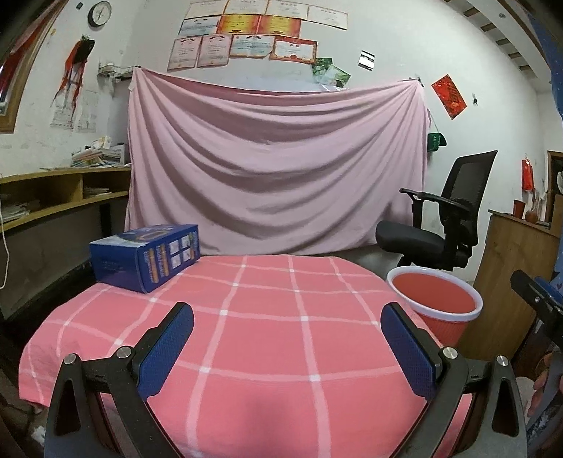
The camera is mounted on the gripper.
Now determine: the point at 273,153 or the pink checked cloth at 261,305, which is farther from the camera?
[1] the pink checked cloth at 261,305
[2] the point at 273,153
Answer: [2] the point at 273,153
